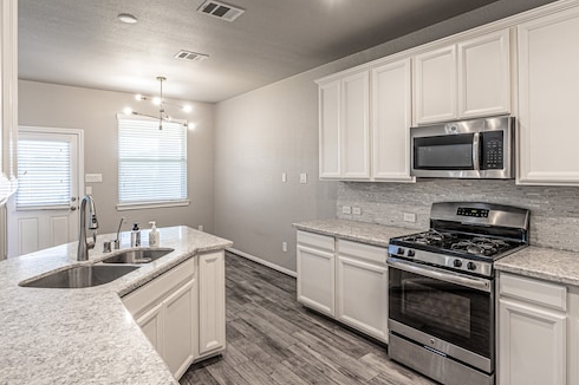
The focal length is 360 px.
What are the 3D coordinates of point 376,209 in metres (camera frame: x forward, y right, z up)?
(3.60, 0.90, -0.17)

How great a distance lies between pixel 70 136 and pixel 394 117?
4.84 m

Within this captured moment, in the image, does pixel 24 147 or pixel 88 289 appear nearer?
pixel 88 289

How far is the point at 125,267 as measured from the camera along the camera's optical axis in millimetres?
2254

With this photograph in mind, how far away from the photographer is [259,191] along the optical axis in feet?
18.4

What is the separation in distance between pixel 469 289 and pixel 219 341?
6.03ft

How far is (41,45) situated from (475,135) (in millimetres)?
4166

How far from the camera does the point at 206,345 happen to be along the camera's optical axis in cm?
274

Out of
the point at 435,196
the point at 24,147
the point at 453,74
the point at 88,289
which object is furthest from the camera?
the point at 24,147

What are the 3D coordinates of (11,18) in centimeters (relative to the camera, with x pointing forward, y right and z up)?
(88, -65, 41)

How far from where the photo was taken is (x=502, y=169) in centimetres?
226

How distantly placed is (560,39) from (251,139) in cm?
442

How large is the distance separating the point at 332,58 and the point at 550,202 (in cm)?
265

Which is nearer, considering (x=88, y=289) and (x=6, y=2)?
(x=6, y=2)

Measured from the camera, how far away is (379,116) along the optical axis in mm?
3122

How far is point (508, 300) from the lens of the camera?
206 cm

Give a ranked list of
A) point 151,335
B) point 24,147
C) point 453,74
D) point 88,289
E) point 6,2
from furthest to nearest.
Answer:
point 24,147 → point 453,74 → point 151,335 → point 88,289 → point 6,2

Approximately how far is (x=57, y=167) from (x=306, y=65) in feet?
12.9

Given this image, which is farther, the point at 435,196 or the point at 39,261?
the point at 435,196

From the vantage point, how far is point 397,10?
2.72m

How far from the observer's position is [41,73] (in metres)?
4.86

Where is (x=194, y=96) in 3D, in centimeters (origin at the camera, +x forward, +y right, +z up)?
(621, -160, 166)

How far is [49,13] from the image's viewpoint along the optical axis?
2985 mm
